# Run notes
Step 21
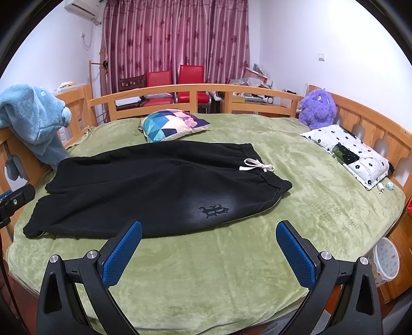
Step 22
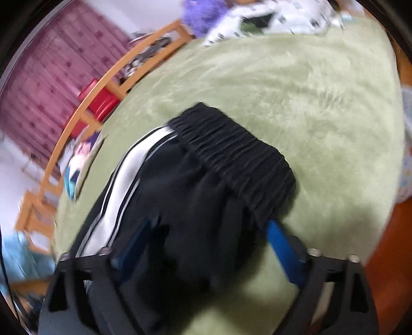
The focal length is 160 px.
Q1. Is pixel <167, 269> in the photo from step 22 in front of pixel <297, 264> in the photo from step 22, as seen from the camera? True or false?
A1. false

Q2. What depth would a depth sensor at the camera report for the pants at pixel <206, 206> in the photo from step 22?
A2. Maybe 10.7 cm.

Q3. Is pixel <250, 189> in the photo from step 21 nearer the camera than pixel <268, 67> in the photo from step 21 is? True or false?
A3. true

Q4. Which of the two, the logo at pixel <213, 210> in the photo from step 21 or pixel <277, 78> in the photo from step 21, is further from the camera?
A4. pixel <277, 78> in the photo from step 21

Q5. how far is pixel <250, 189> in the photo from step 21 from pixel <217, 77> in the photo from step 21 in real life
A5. About 237.3 cm.

